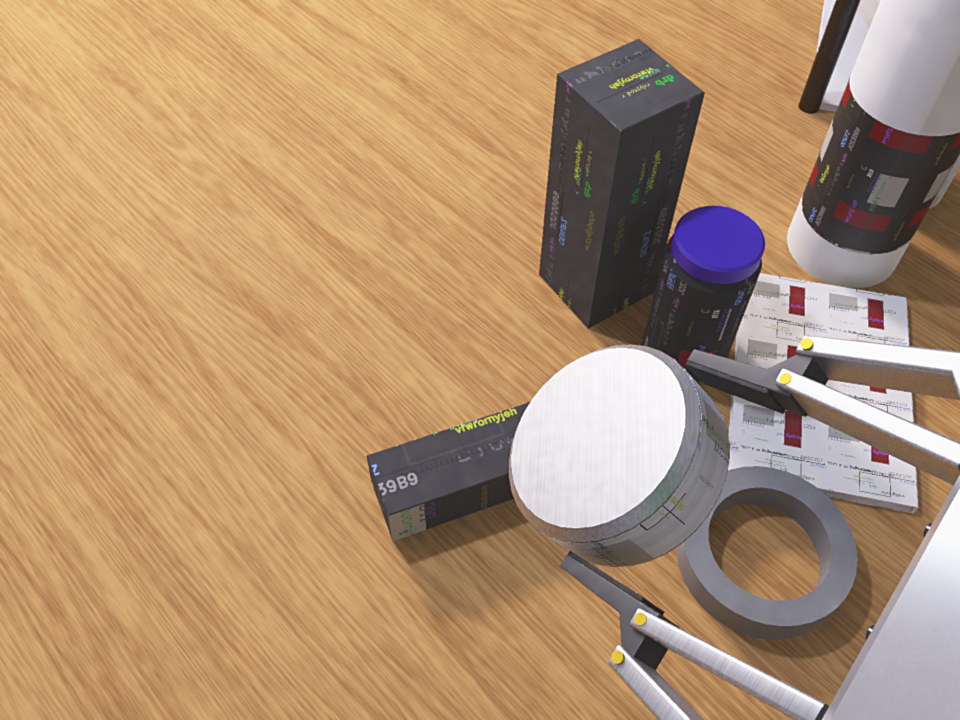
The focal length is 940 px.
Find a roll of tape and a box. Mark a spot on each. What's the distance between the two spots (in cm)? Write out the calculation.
Roll of tape: pixel (817, 526), depth ≈ 59.9 cm
Box: pixel (614, 177), depth ≈ 58.2 cm
Gap in the image plane ≈ 25.7 cm
Depth gap = 59.9 − 58.2 = 1.7 cm
Distance = √(gap in the image plane² + depth gap²) = √(25.7² + 1.7²) = 25.8 cm
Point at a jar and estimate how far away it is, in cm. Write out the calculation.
Location: (704, 283)
Edge pixels: (659, 273), (746, 307)
Apparent size = √((746 − 659)² + (307 − 273)²) = 93 px
Real size ≈ 6.0 cm
Distance = focal length × real size / apparent size = 940 × 6.0 / 93 = 60.6 cm
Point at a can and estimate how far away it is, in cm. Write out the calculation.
Location: (619, 456)
Edge pixels: (544, 533), (695, 382)
Apparent size = √((695 − 544)² + (533 − 382)²) = 214 px
Real size ≈ 8.1 cm
Distance = focal length × real size / apparent size = 940 × 8.1 / 214 = 35.6 cm
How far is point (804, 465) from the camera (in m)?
0.633
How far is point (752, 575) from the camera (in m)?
0.597
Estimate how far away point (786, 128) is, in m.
0.842
